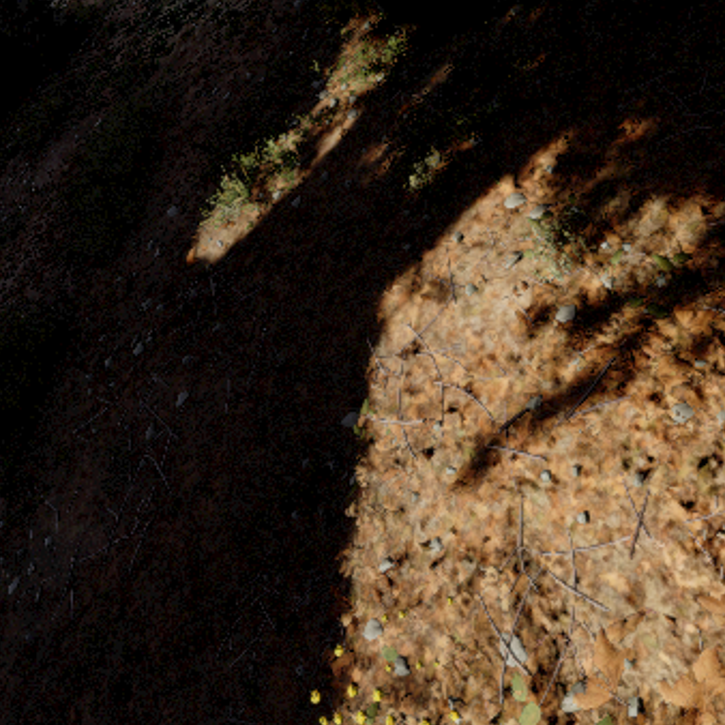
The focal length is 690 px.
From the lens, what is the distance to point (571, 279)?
2.97 m

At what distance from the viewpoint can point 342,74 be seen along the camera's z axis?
16.1ft

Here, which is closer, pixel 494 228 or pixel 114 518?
pixel 494 228

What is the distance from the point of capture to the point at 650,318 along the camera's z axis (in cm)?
264

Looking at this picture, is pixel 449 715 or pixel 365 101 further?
pixel 365 101

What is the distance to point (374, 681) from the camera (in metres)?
2.90

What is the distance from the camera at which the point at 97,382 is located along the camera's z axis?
529cm

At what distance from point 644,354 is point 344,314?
1780mm

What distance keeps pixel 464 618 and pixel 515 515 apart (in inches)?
16.2

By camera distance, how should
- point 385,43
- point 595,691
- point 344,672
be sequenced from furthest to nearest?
point 385,43 → point 344,672 → point 595,691

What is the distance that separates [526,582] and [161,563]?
2.15 m

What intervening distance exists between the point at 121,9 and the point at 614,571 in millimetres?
10077

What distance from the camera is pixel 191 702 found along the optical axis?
11.4 feet

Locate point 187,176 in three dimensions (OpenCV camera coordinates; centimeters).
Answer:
(-144, -159, 589)

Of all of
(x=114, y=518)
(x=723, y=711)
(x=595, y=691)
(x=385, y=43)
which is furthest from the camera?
(x=385, y=43)

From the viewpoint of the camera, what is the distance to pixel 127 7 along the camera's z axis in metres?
9.44

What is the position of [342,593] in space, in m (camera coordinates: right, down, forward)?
(-0.06, 0.94, 3.14)

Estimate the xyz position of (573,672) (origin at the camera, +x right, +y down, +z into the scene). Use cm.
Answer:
(72, 101, 240)

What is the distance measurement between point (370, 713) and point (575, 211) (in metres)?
2.21

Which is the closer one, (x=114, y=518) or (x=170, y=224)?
(x=114, y=518)

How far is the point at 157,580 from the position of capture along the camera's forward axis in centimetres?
399

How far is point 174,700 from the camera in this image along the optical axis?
3561 mm

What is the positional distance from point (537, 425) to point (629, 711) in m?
1.01
